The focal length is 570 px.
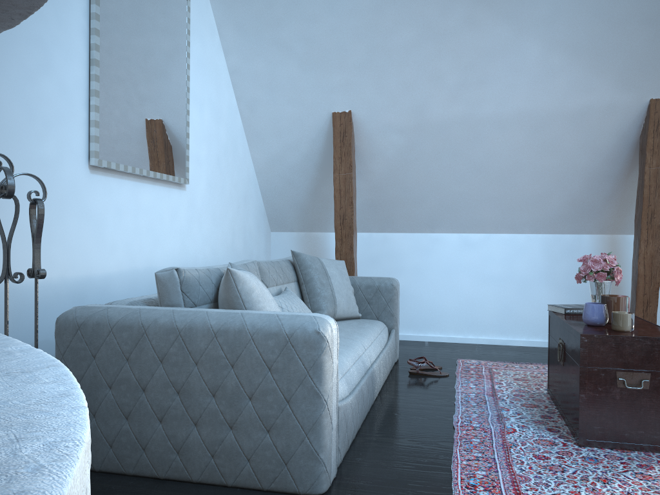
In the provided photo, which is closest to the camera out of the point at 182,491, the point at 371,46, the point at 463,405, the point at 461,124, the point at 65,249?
the point at 182,491

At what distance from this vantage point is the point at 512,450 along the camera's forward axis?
94.9 inches

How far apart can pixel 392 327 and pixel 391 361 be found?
1.07ft

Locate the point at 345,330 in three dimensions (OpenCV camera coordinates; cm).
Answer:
(10, 50, 344)

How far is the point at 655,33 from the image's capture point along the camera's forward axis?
3617 mm

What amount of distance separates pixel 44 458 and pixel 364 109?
157 inches

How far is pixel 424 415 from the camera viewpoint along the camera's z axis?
9.50 feet

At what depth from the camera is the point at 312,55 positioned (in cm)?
412

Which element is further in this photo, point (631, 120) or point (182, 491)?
point (631, 120)

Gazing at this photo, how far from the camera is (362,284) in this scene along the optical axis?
411 centimetres

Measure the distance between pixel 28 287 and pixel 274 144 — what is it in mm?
2662

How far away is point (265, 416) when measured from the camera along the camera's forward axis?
1979mm

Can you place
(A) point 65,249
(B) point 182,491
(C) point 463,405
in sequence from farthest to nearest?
1. (C) point 463,405
2. (A) point 65,249
3. (B) point 182,491

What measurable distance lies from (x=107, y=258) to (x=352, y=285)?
1.81 meters

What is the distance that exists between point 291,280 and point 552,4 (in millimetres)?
2413

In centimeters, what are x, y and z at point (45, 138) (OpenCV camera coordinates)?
(-121, -46, 244)

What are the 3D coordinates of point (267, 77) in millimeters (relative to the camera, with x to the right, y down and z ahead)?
(-473, -1278, 4301)

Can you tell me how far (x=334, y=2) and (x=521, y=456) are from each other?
9.89 feet

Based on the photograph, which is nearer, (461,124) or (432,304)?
(461,124)

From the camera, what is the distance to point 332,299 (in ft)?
12.3

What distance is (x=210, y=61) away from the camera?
4.01m

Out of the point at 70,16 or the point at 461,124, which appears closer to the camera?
the point at 70,16

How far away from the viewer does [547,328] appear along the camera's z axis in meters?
4.81
